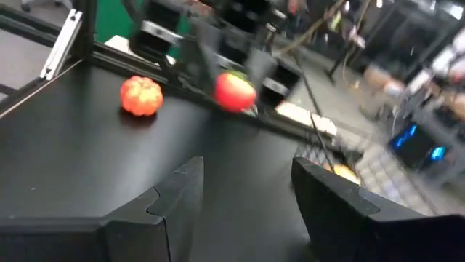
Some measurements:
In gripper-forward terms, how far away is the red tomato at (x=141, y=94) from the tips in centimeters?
34.5
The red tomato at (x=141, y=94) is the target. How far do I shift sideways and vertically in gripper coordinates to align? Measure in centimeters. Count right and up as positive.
-18.2, -4.1
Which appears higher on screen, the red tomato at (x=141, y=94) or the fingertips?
the red tomato at (x=141, y=94)
